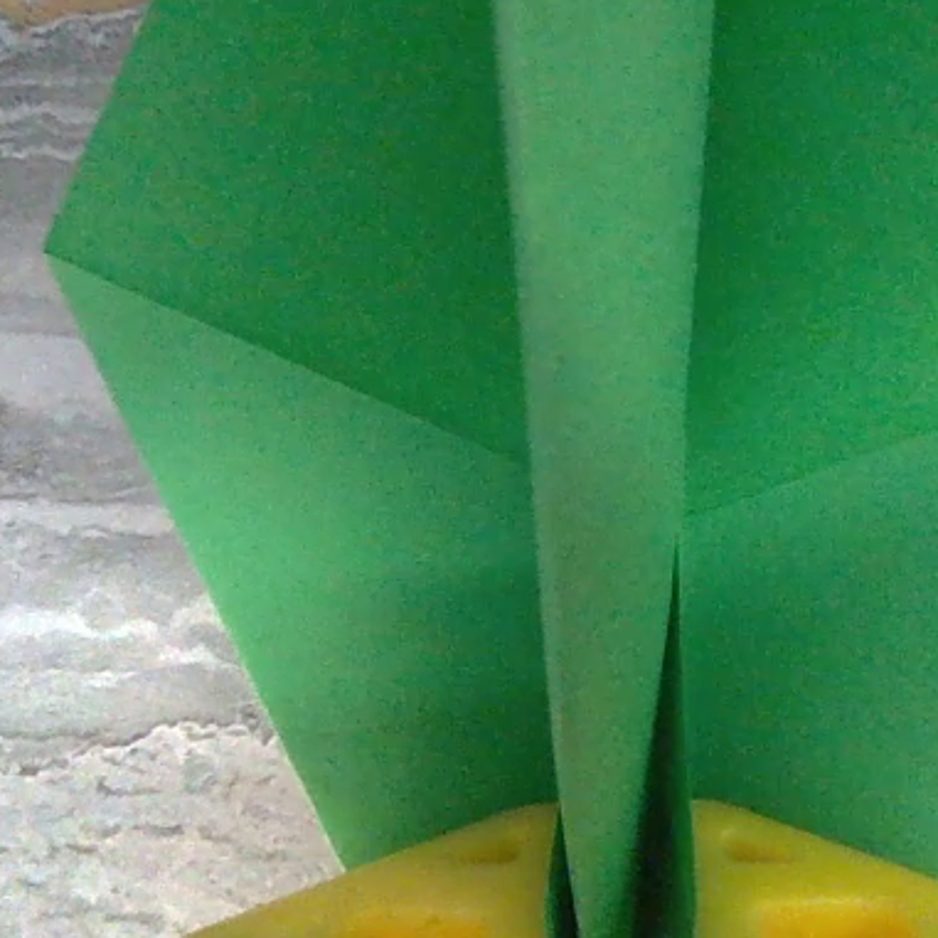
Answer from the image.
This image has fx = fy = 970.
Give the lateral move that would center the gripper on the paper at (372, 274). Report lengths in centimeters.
left: 2.0 cm

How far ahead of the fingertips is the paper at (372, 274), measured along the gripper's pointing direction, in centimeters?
0.7 cm

